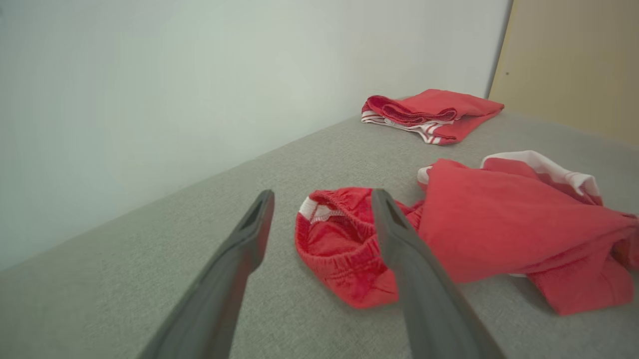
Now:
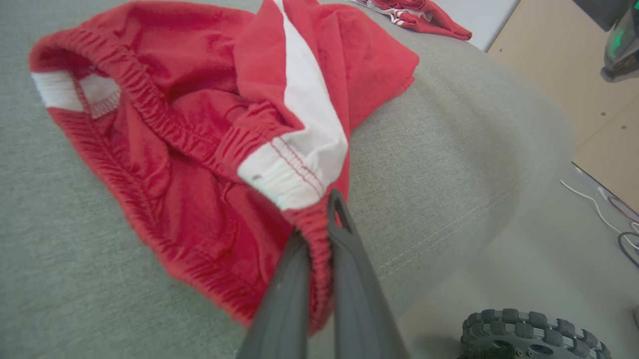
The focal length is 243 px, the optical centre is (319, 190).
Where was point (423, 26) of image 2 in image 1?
[460, 133]
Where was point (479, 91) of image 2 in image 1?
hidden
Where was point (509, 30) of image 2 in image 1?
[507, 52]
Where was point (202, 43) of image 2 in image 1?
out of view
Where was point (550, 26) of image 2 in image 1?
[550, 34]
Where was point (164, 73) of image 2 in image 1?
out of view
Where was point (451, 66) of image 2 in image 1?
hidden
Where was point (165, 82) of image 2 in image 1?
out of view
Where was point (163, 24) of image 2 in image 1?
out of view
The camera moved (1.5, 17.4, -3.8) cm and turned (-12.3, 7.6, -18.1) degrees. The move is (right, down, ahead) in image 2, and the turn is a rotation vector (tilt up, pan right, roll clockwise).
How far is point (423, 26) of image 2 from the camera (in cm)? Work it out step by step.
Same point in image 1: (460, 133)
Lens distortion: small
Without the rotation = (460, 133) rotated by (12.3, -7.6, 18.1) degrees = (445, 124)
Disparity in y = 124 - 26 = 98 px
Pixels from centre = 124 - 190 = -66 px
Depth = (focal length * move down - pixels from centre * move ahead) / disparity = (243 * 17.4 - (-66) * (-3.8)) / 98 = (4228.2 - 250.8) / 98 = 3977.4 / 98 = 40.6 cm
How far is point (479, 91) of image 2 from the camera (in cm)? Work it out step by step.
Same point in image 1: hidden, so can't triangulate
Depth by eye ~ 32.5 cm
